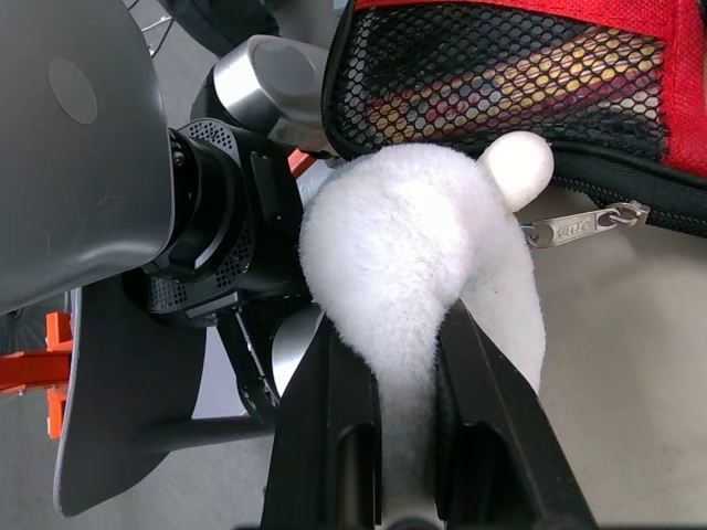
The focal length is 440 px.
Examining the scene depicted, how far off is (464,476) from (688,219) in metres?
0.114

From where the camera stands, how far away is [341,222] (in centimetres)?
7.4

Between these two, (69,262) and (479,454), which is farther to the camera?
(69,262)

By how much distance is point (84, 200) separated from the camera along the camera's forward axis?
0.378 feet

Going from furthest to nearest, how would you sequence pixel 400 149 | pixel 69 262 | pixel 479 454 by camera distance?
pixel 69 262 > pixel 400 149 > pixel 479 454

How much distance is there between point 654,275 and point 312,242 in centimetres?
11.9

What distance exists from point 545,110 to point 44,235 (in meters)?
0.153

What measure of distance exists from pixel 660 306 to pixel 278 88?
11.05 inches

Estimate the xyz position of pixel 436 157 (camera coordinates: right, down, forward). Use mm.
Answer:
(17, -21, 84)

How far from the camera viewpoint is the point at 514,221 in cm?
10.3

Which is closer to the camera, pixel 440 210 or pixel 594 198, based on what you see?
pixel 440 210

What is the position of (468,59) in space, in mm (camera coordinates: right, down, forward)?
(43, -74, 155)

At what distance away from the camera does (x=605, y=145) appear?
0.436 ft

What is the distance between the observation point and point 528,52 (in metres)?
0.147

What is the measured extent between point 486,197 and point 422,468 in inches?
2.09

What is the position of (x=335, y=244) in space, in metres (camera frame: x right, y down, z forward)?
(-0.002, -0.003, 0.073)

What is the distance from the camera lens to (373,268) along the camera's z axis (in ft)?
0.229

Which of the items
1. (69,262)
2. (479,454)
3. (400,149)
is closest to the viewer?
(479,454)

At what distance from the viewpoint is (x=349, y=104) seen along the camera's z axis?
0.562 ft

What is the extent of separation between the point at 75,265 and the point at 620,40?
0.179 metres

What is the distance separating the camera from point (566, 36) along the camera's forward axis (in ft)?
0.473

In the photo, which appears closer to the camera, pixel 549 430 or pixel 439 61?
pixel 549 430

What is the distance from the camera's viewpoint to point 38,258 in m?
0.112
